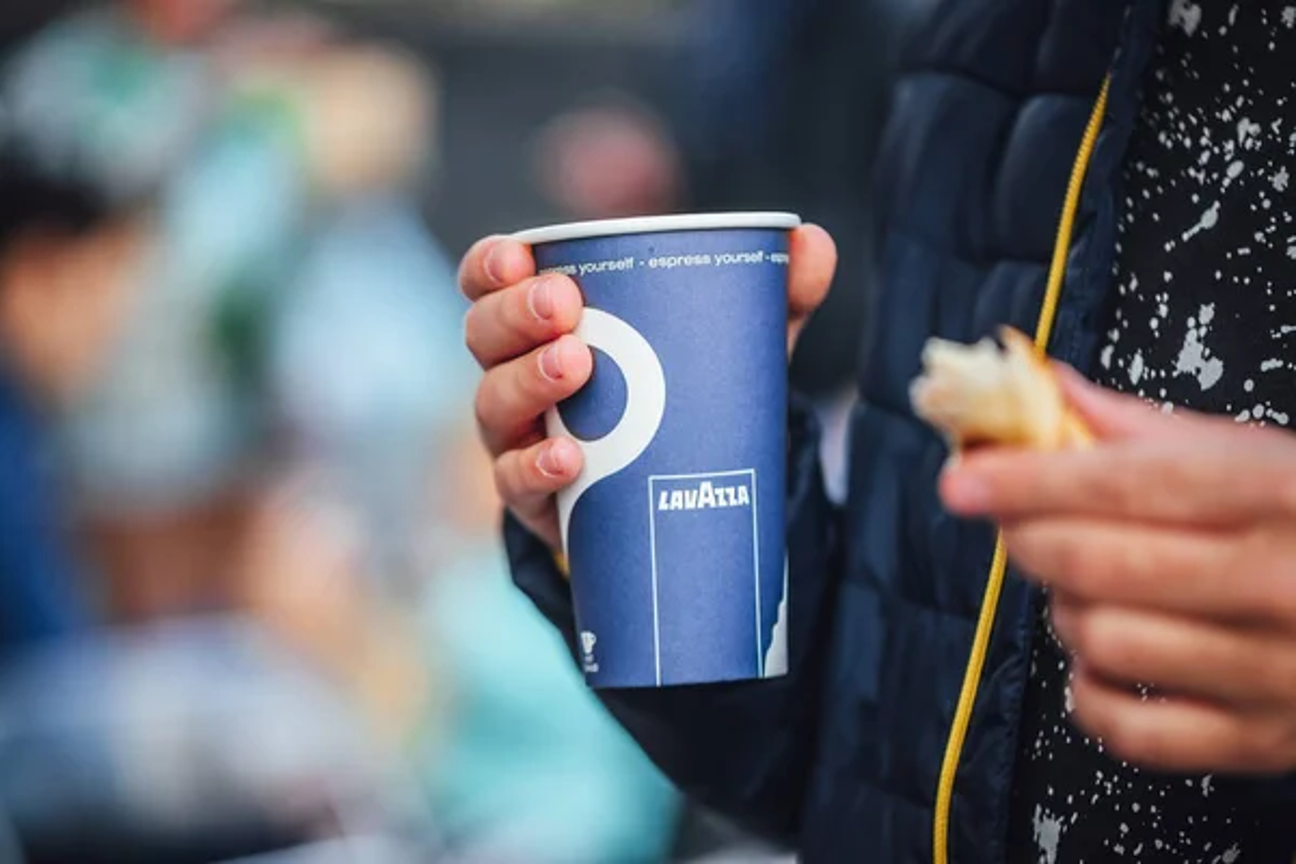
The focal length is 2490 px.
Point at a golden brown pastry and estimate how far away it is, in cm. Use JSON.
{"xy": [996, 396], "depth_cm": 59.1}
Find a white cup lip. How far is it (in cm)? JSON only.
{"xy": [657, 225], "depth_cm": 74.0}
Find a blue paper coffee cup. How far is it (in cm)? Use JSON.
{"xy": [679, 448], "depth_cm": 74.7}
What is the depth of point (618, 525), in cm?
75.4
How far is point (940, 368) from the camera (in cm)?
60.1
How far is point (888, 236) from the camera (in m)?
0.859
